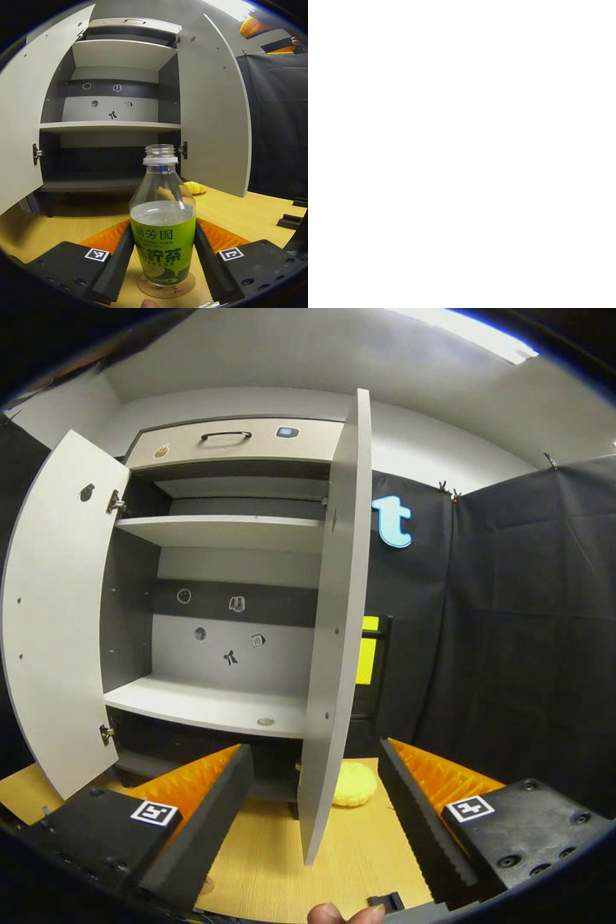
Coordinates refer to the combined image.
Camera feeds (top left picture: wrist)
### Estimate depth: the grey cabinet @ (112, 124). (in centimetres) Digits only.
9.9

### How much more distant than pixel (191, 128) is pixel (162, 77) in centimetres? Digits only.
6.3

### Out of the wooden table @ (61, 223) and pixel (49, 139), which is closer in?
wooden table @ (61, 223)

